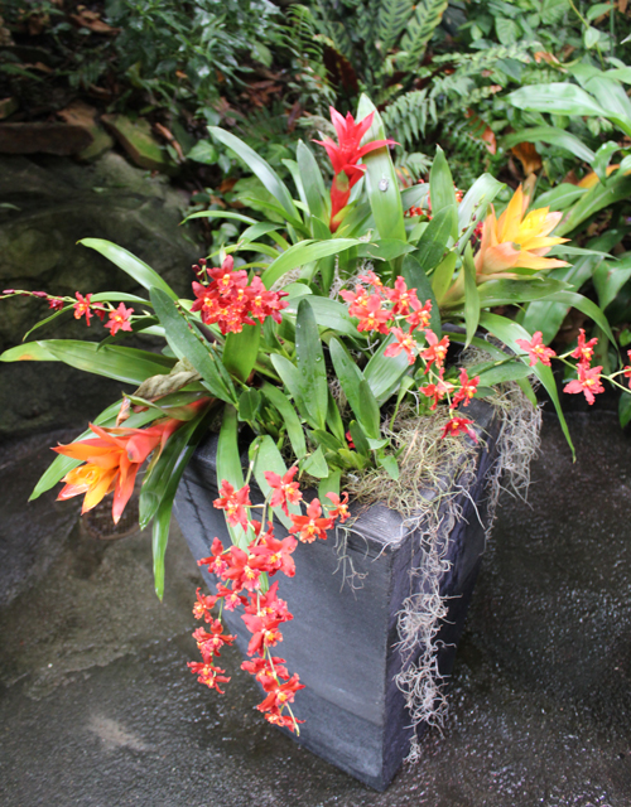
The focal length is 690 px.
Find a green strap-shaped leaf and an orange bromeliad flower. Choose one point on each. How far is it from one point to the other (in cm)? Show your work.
Green strap-shaped leaf: at (96, 358), depth ≈ 109.0 cm
Orange bromeliad flower: at (111, 463), depth ≈ 94.1 cm
Difference across the image ≈ 16.7 cm
Depth difference = 109.0 − 94.1 = 14.9 cm
Straight-line distance = √(difference across the image² + depth difference²) = √(16.7² + 14.9²) = 22.4 cm
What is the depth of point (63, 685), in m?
1.624
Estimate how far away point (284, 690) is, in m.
0.905
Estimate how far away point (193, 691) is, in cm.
160.6
